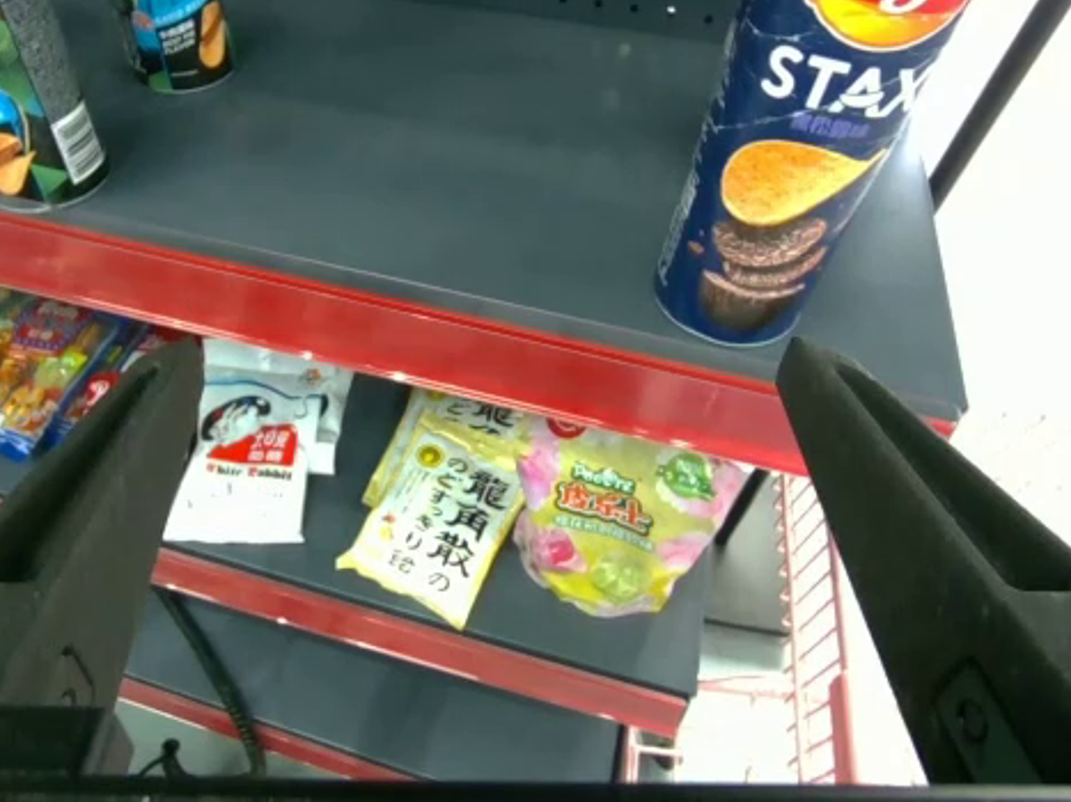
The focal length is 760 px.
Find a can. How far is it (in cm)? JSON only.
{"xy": [835, 37], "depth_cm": 22.5}
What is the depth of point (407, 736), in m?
1.005
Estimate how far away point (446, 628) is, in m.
0.684
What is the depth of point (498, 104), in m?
0.462
